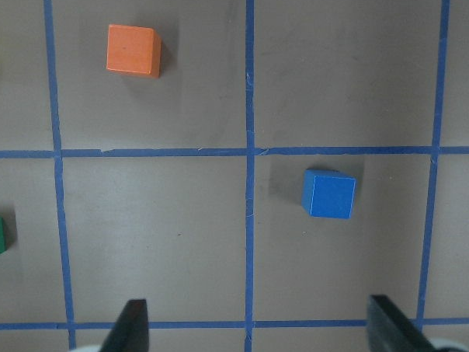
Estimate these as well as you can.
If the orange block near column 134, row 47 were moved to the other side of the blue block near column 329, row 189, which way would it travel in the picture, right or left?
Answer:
right
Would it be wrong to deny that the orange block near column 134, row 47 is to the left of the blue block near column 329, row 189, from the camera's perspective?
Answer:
yes
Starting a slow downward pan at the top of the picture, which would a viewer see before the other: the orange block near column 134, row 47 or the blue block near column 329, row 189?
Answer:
the orange block
